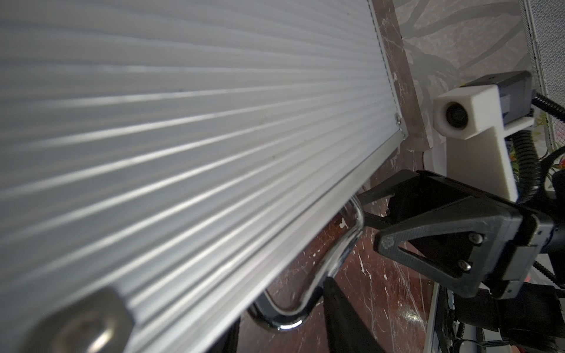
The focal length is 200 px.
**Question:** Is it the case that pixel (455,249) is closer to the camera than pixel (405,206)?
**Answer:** Yes.

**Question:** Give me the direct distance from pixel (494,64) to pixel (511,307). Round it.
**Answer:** Around 50 cm.

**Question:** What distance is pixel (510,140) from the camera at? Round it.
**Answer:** Around 15 cm.

